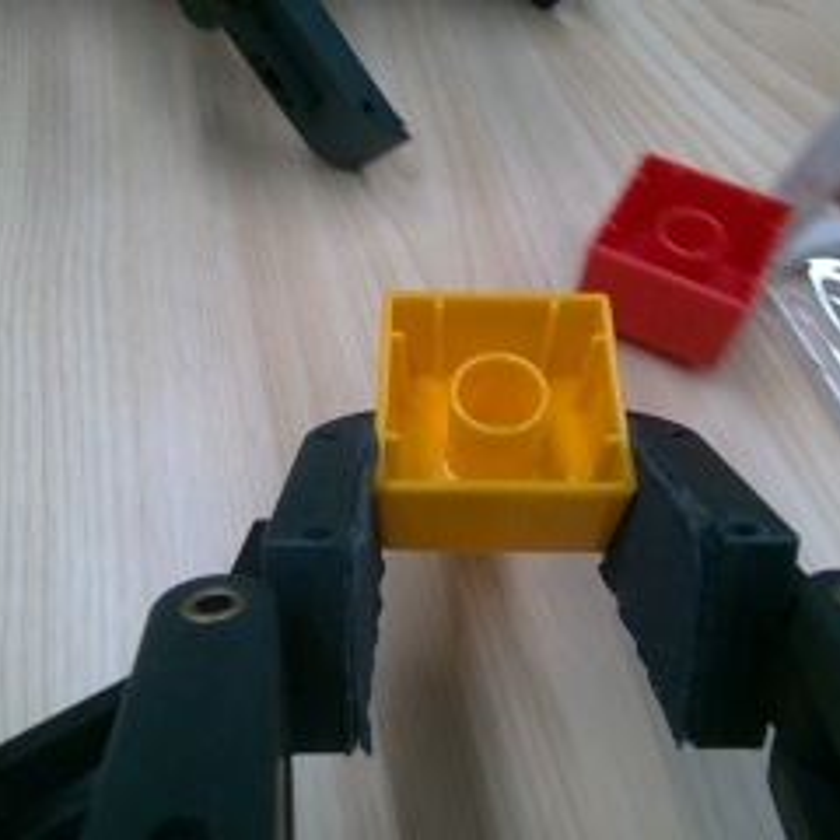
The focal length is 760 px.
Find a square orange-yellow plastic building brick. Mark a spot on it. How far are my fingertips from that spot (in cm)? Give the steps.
Where the fingertips would meet: pixel (493, 478), depth ≈ 11.2 cm
Square orange-yellow plastic building brick: pixel (502, 432), depth ≈ 9.3 cm
Ahead = object depth - fingertip depth = 9.3 - 11.2 = -1.9 cm
Right of the fingertips ≈ 0.0 cm
Down from the fingertips ≈ -0.7 cm
Straight-line distance = √(ahead² + right² + down²) = √((-1.9)² + 0.0² + (-0.7)²) = 2.0 cm
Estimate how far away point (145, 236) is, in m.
0.170
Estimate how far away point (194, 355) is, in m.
0.153
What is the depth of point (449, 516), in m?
0.089
